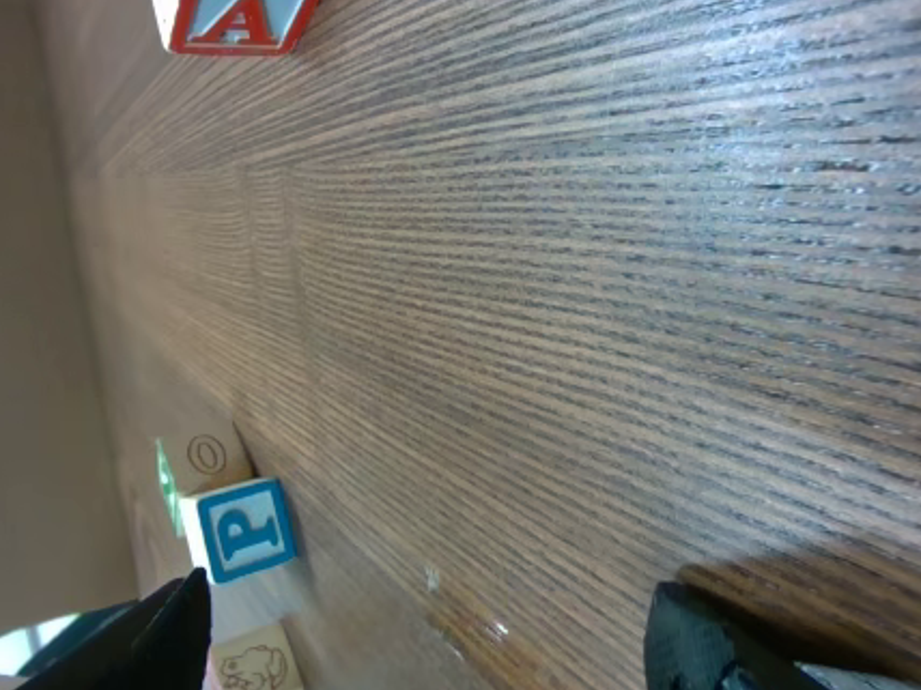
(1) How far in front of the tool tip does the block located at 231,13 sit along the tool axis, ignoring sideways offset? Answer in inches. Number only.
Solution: 3.6
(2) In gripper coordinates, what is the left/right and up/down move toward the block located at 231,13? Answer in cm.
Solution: left: 4.3, up: 7.6
